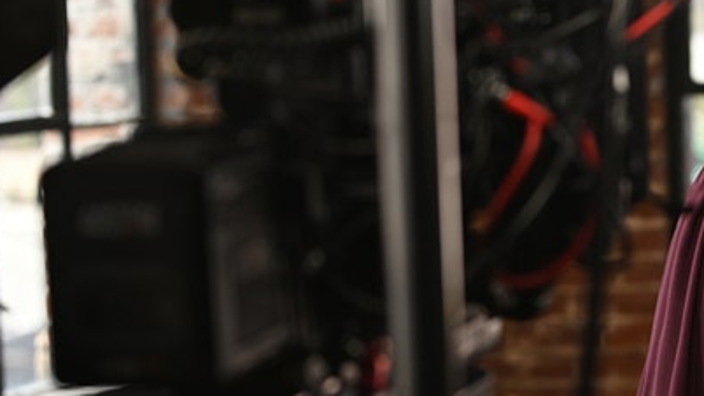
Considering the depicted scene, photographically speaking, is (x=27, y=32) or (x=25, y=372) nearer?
(x=27, y=32)

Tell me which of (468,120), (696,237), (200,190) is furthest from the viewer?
(696,237)

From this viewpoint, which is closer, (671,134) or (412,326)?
(412,326)

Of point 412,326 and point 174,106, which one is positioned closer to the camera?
point 412,326

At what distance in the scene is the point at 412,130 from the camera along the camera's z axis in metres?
0.83

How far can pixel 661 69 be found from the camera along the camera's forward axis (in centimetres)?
328

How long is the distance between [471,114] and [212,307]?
25cm

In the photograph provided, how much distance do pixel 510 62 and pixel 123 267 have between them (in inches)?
11.6

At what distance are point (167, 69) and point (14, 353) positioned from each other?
646 mm

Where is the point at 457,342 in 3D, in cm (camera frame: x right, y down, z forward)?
(6, 8, 92)

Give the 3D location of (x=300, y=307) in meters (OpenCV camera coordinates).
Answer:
(-0.03, 0.06, 0.94)

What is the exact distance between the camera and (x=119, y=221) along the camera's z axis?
86 cm

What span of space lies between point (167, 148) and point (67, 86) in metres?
2.28

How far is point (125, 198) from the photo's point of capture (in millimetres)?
854

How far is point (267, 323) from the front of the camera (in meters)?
0.90

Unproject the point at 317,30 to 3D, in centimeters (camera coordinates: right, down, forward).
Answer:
(-2, -9, 91)

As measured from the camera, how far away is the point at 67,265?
88 centimetres

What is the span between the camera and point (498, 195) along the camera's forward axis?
3.39 ft

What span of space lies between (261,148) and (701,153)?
8.45 feet

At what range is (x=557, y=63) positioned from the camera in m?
1.04

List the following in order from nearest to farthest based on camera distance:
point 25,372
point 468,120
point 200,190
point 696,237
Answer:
point 200,190 < point 468,120 < point 696,237 < point 25,372

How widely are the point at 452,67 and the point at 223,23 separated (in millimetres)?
171

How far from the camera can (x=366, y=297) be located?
975mm
